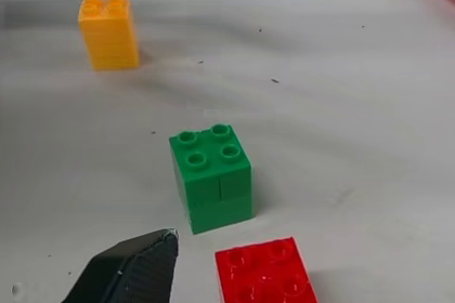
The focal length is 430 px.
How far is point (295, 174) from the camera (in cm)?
23.4
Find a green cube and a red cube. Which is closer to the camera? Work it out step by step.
Green cube: at (212, 175), depth ~ 18.3 cm
Red cube: at (267, 301), depth ~ 14.5 cm
Comparison: 14.5 < 18.3
Answer: red cube
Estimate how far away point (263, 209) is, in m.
0.217
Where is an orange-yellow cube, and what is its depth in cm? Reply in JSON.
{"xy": [108, 31], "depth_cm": 27.3}
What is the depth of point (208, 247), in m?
0.201
